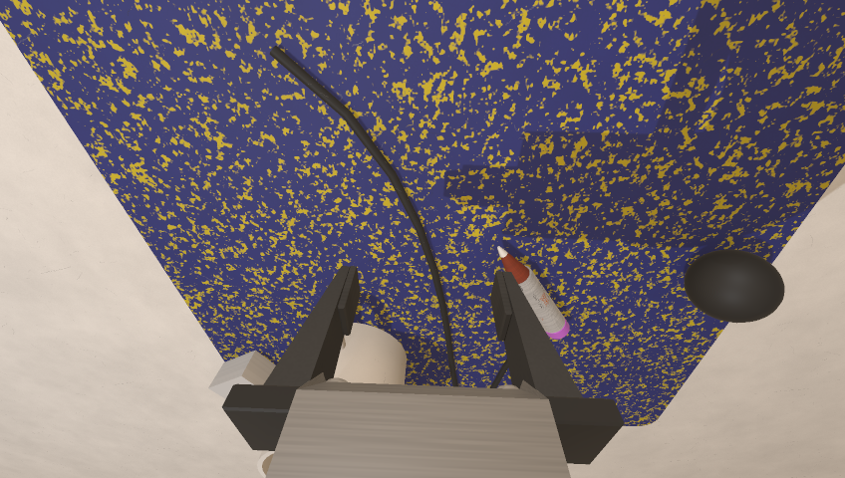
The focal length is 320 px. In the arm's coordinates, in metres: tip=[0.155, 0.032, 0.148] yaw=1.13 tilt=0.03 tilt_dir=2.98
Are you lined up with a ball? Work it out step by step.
Ball: pixel (733, 286)
Going straight down, the gripper lands at: (430, 185)
Offset right in the picture ≈ 0.167 m
Offset up in the picture ≈ -0.037 m
Picture right, in the arm's axes = (cos(yaw), sin(yaw)) = (cos(1.13), sin(1.13)) = (0.427, 0.904)
Picture up, in the arm's axes = (-sin(yaw), cos(yaw)) = (-0.904, 0.427)
Move = offset right · picture right + offset up · picture up = 0.167 · (0.427, 0.904) + (-0.037) · (-0.904, 0.427) = (0.105, 0.135) m
Target = tip + move = (0.155, 0.032) + (0.105, 0.135) = (0.260, 0.167) m
Distance to move = √(0.105² + 0.135²) = 0.171 m
Lined up (within 0.02 m)? 0.171 ≥ 0.02, so no
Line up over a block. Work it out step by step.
Block: pixel (241, 372)
Going straight down, the gripper lands at: (430, 185)
Offset right in the picture ≈ -0.149 m
Offset up in the picture ≈ -0.164 m
Picture right, in the arm's axes = (cos(yaw), sin(yaw)) = (cos(1.13), sin(1.13)) = (0.427, 0.904)
Picture up, in the arm's axes = (-sin(yaw), cos(yaw)) = (-0.904, 0.427)
Move = offset right · picture right + offset up · picture up = -0.149 · (0.427, 0.904) + (-0.164) · (-0.904, 0.427) = (0.085, -0.205) m
Target = tip + move = (0.155, 0.032) + (0.085, -0.205) = (0.240, -0.173) m
Distance to move = √(0.085² + (-0.205)²) = 0.222 m
Lined up to begin with (within 0.02 m)? 0.222 ≥ 0.02, so no
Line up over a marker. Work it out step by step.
Marker: pixel (536, 297)
Going straight down, the gripper lands at: (430, 185)
Offset right in the picture ≈ 0.071 m
Offset up in the picture ≈ -0.069 m
Picture right, in the arm's axes = (cos(yaw), sin(yaw)) = (cos(1.13), sin(1.13)) = (0.427, 0.904)
Picture up, in the arm's axes = (-sin(yaw), cos(yaw)) = (-0.904, 0.427)
Move = offset right · picture right + offset up · picture up = 0.071 · (0.427, 0.904) + (-0.069) · (-0.904, 0.427) = (0.093, 0.035) m
Target = tip + move = (0.155, 0.032) + (0.093, 0.035) = (0.248, 0.067) m
Distance to move = √(0.093² + 0.035²) = 0.099 m
Lined up to begin with (within 0.02 m)? 0.099 ≥ 0.02, so no
